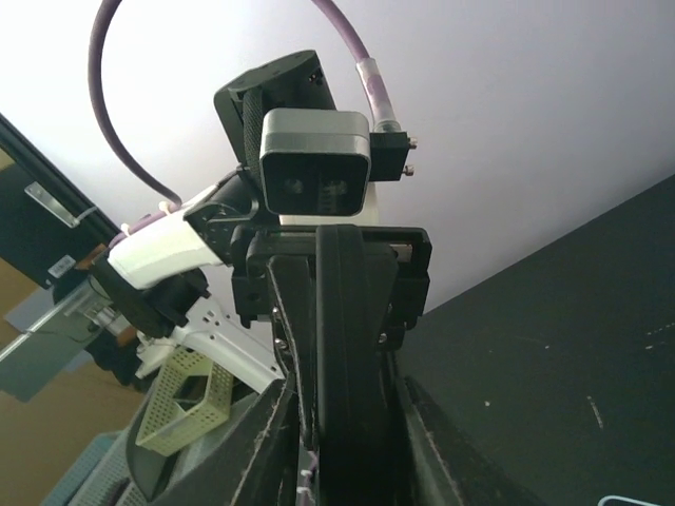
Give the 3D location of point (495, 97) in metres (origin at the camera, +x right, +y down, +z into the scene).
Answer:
(0.261, -0.253, 0.661)

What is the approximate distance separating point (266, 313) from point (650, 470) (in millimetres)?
413

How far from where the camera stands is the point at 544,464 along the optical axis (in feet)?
1.474

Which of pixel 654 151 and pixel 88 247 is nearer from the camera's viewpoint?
pixel 654 151

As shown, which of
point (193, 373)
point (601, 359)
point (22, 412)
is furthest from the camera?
point (22, 412)

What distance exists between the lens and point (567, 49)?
627mm

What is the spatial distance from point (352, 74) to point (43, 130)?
536mm

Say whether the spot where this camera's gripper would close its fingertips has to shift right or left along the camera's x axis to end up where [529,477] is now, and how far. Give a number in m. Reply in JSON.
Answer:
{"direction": "right", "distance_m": 0.214}

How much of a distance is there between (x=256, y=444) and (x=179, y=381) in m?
1.156

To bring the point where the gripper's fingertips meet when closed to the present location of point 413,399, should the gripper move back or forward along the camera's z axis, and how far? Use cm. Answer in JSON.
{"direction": "back", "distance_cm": 1.7}

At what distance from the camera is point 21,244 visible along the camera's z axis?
2.598ft

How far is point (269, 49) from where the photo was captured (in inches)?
24.78

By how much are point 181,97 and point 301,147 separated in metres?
0.599

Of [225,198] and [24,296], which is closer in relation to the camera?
[225,198]

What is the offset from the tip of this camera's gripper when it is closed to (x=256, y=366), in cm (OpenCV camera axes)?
(-10.0, 10.9, 42.7)

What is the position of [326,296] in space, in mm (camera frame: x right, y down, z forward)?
(-2, 9, 93)

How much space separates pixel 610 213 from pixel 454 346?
0.345 m

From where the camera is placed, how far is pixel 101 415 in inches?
110.63

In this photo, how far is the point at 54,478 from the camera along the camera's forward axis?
2470 millimetres

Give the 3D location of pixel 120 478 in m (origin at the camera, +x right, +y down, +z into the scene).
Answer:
(-0.584, 0.616, 1.122)

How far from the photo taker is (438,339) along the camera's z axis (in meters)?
0.709

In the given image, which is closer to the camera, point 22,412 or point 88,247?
point 88,247

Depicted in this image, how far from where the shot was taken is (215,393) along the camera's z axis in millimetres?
927

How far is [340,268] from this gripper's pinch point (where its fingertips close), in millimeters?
30

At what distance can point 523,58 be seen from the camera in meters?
0.634

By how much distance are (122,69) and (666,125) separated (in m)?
0.889

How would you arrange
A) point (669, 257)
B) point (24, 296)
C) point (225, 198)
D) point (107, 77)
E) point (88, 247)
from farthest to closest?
point (24, 296) > point (88, 247) > point (107, 77) > point (669, 257) > point (225, 198)
